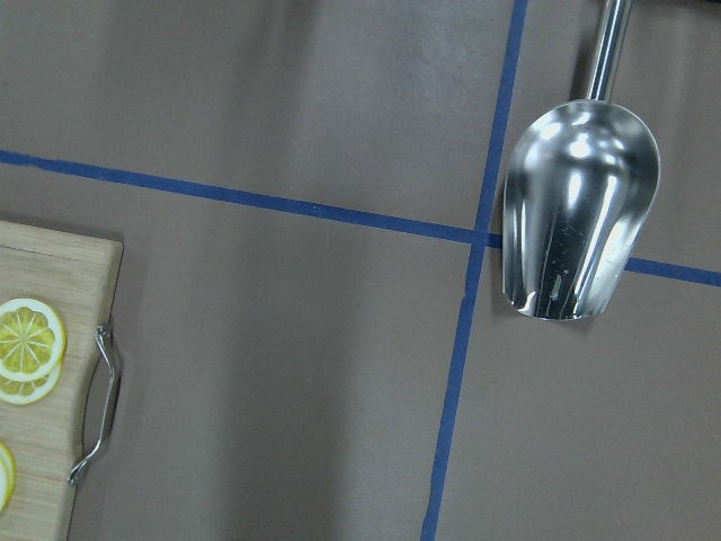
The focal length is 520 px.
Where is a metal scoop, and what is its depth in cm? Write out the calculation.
Pixel: (580, 209)
Opposite edges: (523, 135), (657, 190)
Size in the image = sqrt((657 - 523)^2 + (190 - 135)^2) = 145 px
Real size: about 9.3 cm
Distance from the camera = focal length * real size / size in the image = 520 * 9.3 / 145 = 33.4 cm
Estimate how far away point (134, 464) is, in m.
0.384
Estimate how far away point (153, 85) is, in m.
0.396
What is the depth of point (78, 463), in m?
0.375
